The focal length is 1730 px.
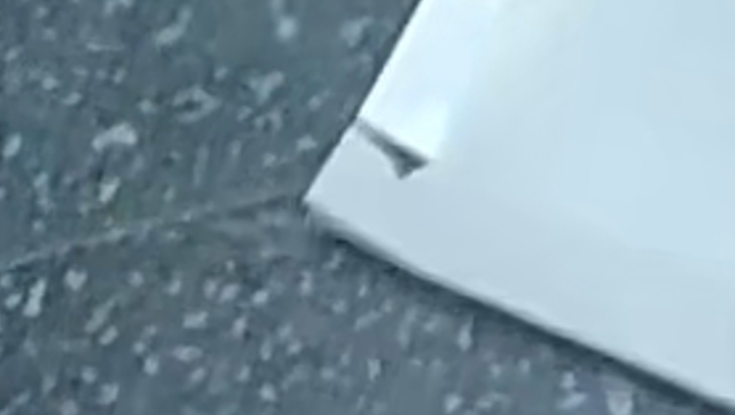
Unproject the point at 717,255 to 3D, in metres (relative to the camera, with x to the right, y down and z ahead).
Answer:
(0.170, 0.023, 0.834)

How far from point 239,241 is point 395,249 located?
0.080 metres

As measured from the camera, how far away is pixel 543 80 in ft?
2.881

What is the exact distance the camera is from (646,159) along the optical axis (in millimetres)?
858

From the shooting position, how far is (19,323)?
846 mm

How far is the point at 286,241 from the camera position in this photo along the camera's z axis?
0.854m

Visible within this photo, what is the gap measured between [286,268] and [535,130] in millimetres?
142

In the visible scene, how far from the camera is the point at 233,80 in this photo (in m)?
0.901

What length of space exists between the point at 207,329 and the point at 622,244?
204mm

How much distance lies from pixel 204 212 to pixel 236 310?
2.15 inches

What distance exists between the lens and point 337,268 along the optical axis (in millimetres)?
847

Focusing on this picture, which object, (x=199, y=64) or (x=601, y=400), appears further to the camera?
(x=199, y=64)

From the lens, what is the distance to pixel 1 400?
831mm

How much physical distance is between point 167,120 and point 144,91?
0.022 metres

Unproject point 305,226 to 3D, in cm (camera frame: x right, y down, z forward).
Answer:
(-3.0, 0.9, 85.5)

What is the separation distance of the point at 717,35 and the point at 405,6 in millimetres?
166

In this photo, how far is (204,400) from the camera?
82.5 centimetres

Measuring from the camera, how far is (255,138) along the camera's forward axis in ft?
2.897

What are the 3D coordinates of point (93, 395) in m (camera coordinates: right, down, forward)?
(-0.127, 0.087, 0.831)
